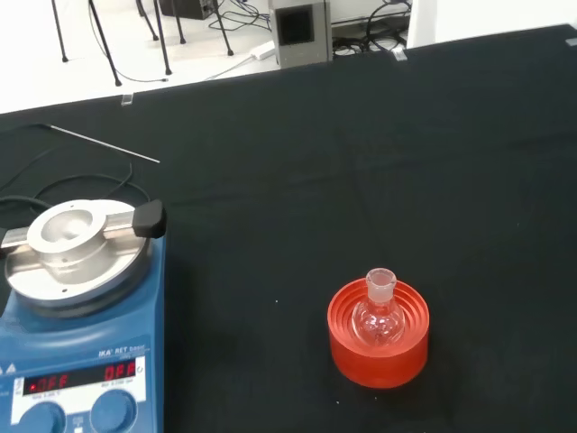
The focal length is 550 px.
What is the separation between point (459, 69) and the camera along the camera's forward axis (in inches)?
37.68

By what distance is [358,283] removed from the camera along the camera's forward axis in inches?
21.49

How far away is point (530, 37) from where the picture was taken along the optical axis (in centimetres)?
101.9

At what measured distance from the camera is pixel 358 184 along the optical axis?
746 mm

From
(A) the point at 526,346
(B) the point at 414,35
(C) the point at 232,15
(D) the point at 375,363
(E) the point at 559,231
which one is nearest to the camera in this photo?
(D) the point at 375,363

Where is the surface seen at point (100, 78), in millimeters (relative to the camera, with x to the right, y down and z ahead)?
(-930, -682, 2711)

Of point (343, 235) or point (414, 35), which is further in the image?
point (414, 35)

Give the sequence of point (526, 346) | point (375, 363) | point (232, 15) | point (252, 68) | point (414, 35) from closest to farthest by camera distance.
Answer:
1. point (375, 363)
2. point (526, 346)
3. point (414, 35)
4. point (252, 68)
5. point (232, 15)

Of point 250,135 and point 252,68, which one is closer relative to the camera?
point 250,135

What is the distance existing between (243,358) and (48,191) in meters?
0.431

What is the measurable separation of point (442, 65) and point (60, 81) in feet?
7.454

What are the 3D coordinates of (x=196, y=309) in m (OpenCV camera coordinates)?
(-0.105, 0.102, 0.608)

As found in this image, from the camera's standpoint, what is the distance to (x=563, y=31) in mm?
1029

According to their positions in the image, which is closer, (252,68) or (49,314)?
(49,314)

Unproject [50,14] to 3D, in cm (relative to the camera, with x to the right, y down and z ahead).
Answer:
(-144.4, -121.6, 333.4)

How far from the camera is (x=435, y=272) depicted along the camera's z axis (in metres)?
0.614

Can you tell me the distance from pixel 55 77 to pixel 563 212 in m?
2.666

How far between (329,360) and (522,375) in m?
0.178

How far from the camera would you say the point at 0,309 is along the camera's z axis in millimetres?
640

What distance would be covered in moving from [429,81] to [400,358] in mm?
585

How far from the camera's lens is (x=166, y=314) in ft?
1.993

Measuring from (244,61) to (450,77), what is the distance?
1.949 meters

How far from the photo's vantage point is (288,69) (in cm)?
102.1
